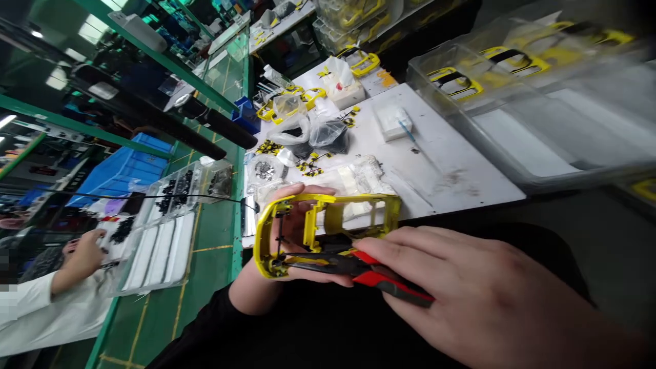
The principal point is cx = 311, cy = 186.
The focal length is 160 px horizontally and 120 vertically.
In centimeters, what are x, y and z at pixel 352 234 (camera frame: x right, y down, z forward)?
(6.3, 9.8, 24.7)

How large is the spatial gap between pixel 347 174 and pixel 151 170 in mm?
1209

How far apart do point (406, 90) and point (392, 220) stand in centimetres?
46.4

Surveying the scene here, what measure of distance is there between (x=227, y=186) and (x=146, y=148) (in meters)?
0.820

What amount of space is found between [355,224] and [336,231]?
113 mm

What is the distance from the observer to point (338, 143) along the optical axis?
0.427m

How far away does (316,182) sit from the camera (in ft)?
1.398

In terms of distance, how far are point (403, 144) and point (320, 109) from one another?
1.195ft

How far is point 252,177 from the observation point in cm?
52.9

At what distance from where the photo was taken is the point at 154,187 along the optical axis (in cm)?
102.0

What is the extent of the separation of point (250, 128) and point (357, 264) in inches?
28.35

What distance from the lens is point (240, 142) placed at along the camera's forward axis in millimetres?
630

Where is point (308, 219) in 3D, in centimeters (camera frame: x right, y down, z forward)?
(-0.3, 4.7, 17.5)

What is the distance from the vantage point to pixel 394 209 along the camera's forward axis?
11.04 inches

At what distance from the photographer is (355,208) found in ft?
1.137

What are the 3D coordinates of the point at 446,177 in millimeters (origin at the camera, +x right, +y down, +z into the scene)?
(262, -24, 314)

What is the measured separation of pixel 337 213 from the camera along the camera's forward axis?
0.241 m

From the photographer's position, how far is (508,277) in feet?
0.296
